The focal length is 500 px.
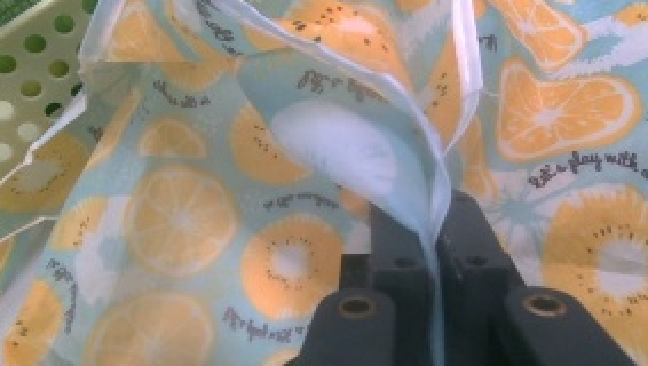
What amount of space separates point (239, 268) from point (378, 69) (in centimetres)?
12.3

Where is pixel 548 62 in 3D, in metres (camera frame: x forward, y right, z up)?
(0.192, 0.090, 0.048)

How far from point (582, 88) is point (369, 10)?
3.49 inches

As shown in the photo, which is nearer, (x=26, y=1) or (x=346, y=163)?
(x=346, y=163)

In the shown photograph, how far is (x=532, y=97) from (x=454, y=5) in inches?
2.47

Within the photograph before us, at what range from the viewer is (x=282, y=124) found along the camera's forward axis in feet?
0.446

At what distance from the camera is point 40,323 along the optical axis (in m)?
0.221

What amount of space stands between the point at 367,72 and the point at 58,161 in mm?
188

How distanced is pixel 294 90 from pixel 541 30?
0.405 feet

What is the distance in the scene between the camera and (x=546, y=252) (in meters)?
0.168

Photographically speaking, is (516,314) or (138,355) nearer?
(516,314)

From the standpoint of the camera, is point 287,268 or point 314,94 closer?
point 314,94

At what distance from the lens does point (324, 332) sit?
67 millimetres

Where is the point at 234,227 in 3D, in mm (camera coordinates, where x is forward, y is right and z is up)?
(230, -40, -20)

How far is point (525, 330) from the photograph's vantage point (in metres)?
0.064

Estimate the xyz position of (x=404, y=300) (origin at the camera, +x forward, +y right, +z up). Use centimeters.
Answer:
(8.0, 1.3, -1.9)

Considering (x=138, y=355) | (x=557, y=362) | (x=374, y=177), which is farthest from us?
(x=138, y=355)

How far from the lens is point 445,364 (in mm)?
82

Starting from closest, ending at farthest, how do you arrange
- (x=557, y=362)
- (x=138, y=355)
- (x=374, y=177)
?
(x=557, y=362) → (x=374, y=177) → (x=138, y=355)

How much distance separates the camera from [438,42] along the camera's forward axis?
0.150 m

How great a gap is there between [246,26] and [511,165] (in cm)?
10.6

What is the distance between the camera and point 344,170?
0.115m

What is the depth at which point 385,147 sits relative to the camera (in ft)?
0.386
